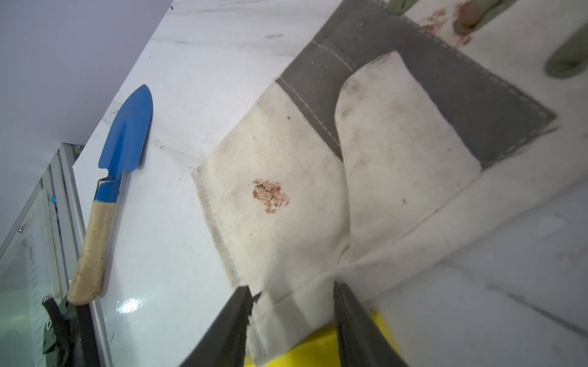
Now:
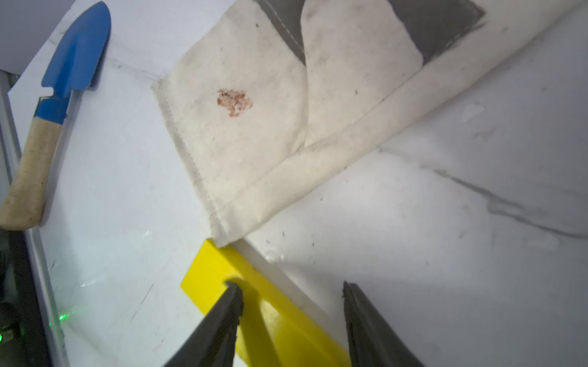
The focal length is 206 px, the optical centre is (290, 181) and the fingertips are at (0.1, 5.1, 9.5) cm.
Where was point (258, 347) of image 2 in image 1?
out of view
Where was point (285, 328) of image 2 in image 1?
out of view
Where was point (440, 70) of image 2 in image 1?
[503, 178]
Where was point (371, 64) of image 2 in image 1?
[420, 171]
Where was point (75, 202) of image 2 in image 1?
[129, 278]
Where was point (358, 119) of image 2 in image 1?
[409, 232]
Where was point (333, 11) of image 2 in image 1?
[370, 111]
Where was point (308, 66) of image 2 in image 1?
[347, 167]
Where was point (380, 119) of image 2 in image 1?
[435, 234]
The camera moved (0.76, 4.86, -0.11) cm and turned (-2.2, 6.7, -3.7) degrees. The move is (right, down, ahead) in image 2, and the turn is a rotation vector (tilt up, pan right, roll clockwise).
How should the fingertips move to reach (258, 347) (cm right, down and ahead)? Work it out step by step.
In image 1: out of view, so can't triangulate
Estimated depth ≈ 9.4 cm
Right of the camera ≈ -1.5 cm
Down from the camera ≈ 7.1 cm
Offset = (right, down, depth) - fingertips = (-1.5, 7.1, 9.4) - (0.1, 5.1, 9.5) = (-1.6, 2.0, -0.1) cm
Between the fingers? maybe
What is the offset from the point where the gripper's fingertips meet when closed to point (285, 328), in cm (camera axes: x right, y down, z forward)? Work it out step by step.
In image 1: out of view, so can't triangulate
Estimated depth ≈ 9.1 cm
Right of the camera ≈ -0.2 cm
Down from the camera ≈ 6.1 cm
Offset = (right, down, depth) - fingertips = (-0.2, 6.1, 9.1) - (0.1, 5.1, 9.5) = (-0.3, 1.0, -0.4) cm
Between the fingers? yes
